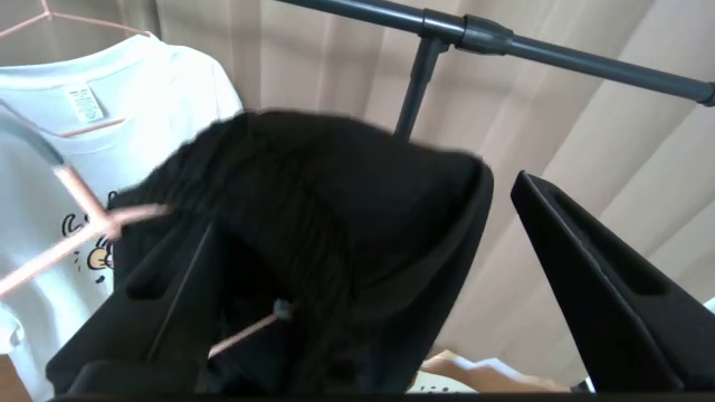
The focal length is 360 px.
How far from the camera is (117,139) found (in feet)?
1.59

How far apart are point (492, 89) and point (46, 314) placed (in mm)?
821

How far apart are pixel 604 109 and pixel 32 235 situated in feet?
3.06

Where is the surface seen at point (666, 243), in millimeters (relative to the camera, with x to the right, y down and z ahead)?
(740, 106, 847)

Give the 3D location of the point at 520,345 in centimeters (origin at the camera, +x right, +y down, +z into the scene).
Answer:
(55.4, 49.2, 120.5)

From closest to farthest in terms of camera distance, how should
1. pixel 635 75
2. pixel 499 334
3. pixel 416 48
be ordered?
pixel 635 75
pixel 416 48
pixel 499 334

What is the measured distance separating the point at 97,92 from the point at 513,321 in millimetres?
1171

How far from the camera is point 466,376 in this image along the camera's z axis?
4.276 ft

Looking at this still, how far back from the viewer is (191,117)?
543mm

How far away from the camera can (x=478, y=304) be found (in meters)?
1.07

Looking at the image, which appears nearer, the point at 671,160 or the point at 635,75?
the point at 635,75

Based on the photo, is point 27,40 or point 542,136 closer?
point 27,40

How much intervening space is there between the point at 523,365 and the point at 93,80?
4.831 feet

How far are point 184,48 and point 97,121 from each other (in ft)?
0.49

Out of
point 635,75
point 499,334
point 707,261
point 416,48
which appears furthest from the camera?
point 499,334

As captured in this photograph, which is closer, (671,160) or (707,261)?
(671,160)

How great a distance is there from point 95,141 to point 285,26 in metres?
0.34

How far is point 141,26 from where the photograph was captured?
2.006 feet

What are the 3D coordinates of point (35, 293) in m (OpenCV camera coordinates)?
(-0.463, 0.135, 0.512)

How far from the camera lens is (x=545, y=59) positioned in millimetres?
374

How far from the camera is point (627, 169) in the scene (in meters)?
0.73

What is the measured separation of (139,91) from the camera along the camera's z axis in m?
0.48

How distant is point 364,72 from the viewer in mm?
646
